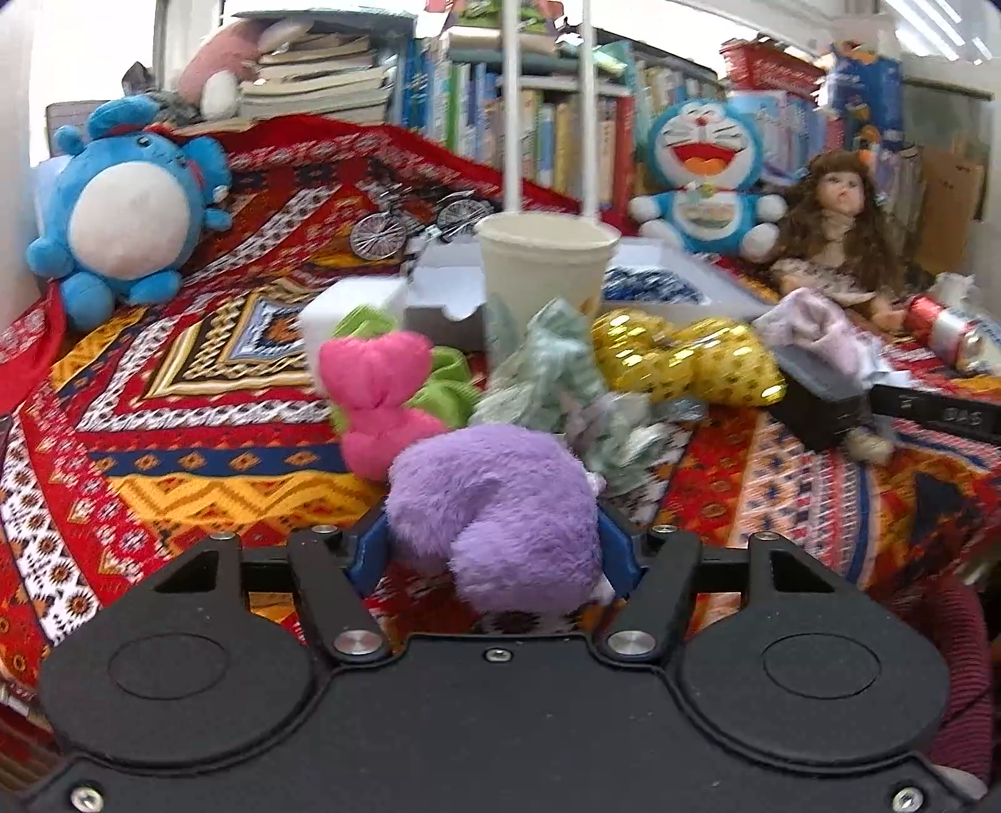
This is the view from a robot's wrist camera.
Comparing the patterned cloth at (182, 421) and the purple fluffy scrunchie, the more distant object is the patterned cloth.
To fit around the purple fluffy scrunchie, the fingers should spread 5.7 cm.
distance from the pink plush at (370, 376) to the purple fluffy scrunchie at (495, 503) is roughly 7.6 cm
